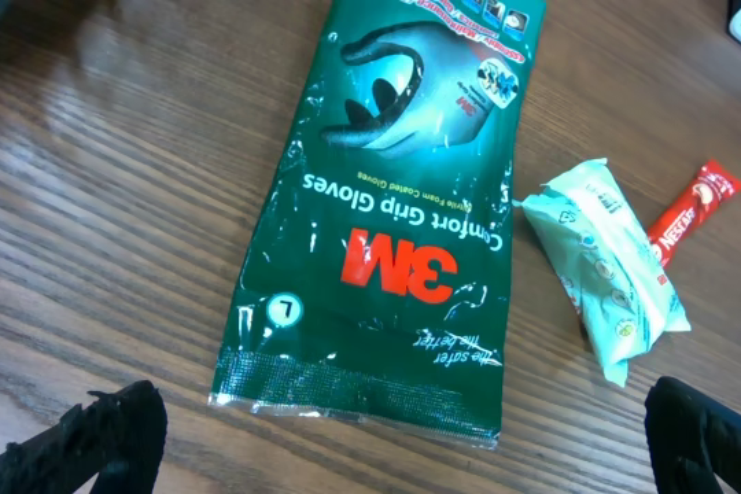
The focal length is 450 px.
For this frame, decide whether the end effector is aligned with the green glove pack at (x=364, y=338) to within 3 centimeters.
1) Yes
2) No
2
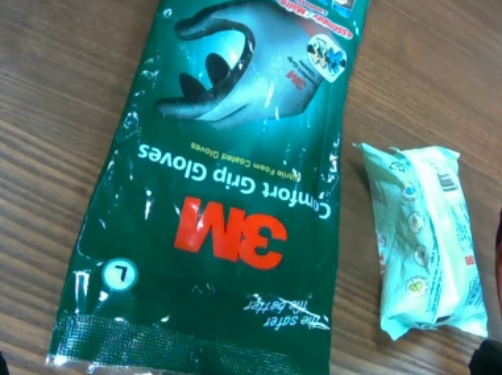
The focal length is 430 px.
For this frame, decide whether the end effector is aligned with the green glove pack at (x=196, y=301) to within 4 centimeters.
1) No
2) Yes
1
